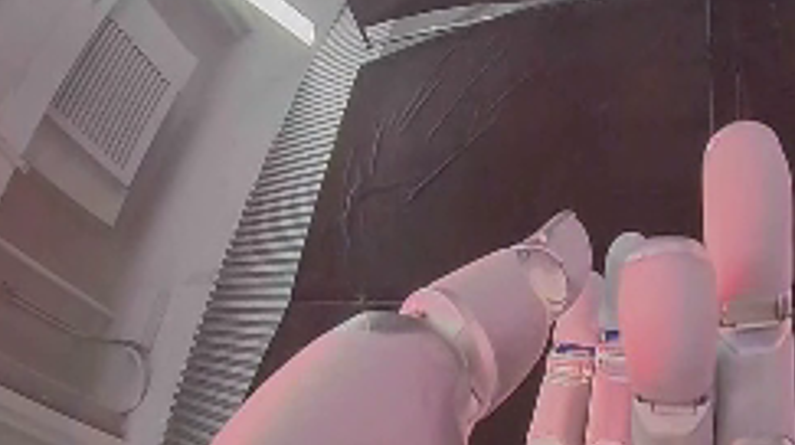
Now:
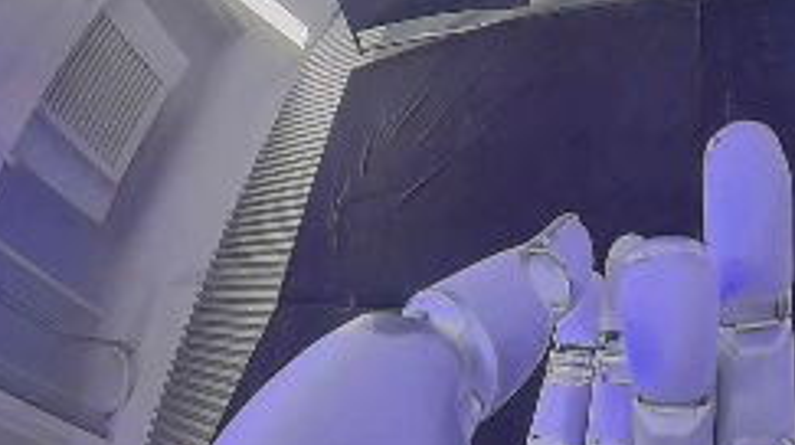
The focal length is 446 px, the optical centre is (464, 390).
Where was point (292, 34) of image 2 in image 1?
[299, 31]
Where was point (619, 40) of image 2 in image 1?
[628, 30]
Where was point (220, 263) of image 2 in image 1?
[233, 261]
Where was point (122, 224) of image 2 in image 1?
[134, 225]
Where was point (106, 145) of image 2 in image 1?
[116, 148]
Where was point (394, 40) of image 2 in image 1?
[402, 34]
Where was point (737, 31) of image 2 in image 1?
[746, 17]
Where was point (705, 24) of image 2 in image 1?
[714, 11]
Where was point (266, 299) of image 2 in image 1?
[279, 296]
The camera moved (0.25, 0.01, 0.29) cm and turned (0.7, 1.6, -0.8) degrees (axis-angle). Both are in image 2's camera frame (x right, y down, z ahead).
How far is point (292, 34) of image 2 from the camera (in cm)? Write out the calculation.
Match in image 1: (299, 31)
Lens distortion: too large to triangulate
Depth by eye ≈ 174.3 cm
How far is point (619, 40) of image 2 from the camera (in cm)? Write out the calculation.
Match in image 1: (628, 30)
Lens distortion: too large to triangulate
Depth by eye ≈ 101.1 cm
